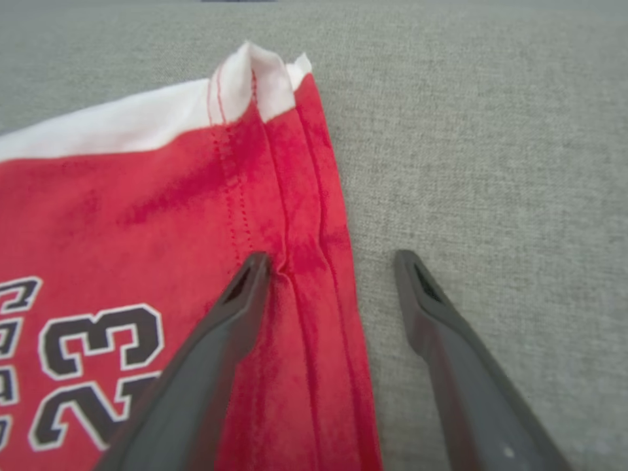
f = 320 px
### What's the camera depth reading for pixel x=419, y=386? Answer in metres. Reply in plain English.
0.08 m, roughly.

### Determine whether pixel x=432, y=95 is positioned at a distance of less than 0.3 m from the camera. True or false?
true

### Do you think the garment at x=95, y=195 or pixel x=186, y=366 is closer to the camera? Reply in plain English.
pixel x=186, y=366

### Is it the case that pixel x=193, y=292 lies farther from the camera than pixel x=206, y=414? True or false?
true

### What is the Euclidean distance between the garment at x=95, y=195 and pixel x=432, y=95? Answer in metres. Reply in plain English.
My estimate is 0.12 m.

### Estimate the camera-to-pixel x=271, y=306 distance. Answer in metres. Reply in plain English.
It's about 0.09 m away.

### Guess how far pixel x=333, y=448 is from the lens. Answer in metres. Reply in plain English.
It's about 0.08 m away.

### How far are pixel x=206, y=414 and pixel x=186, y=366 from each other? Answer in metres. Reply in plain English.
Somewhere around 0.01 m.

